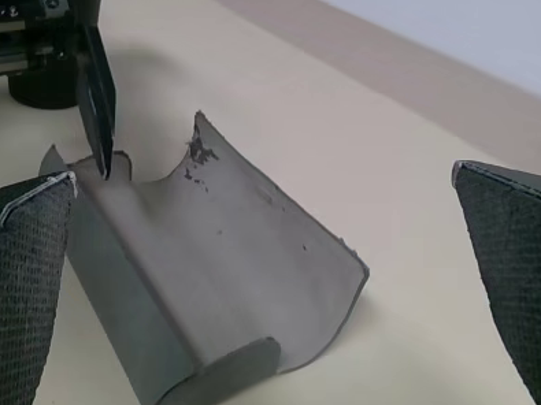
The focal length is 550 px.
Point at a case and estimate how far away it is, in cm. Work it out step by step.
Pixel: (217, 256)
Endpoints: (95, 310), (301, 208)
Span in pixels = √((301 - 95)² + (310 - 208)²) = 230 px
Actual span ≈ 11.9 cm
Depth = focal length × actual span / span in pixels = 550 × 11.9 / 230 = 28.5 cm
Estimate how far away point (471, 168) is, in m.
0.093
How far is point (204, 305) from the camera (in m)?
0.258
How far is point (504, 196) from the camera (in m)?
0.083
